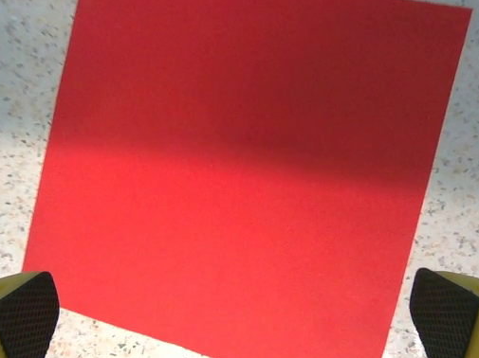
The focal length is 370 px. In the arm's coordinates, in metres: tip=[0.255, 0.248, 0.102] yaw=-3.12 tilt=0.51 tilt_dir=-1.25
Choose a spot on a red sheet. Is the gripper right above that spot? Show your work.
Red sheet: at (248, 121)
Where the gripper would land: (264, 227)
Error right in the image ≈ -0.007 m
Error up in the image ≈ 0.052 m
Image right, in the arm's axes = (cos(yaw), sin(yaw)) = (cos(-3.12), sin(-3.12)) = (-1.000, -0.022)
Image up, in the arm's axes = (-sin(yaw), cos(yaw)) = (0.022, -1.000)
Move = error right × image right + error up × image up = -0.007 × (-1.000, -0.022) + 0.052 × (0.022, -1.000) = (0.008, -0.052) m
New position = tip + move = (0.255, 0.248) + (0.008, -0.052) = (0.263, 0.196) m
Length of the move = √(0.008² + (-0.052)²) = 0.053 m
Lined up (within 0.02 m)? 0.053 ≥ 0.02, so no
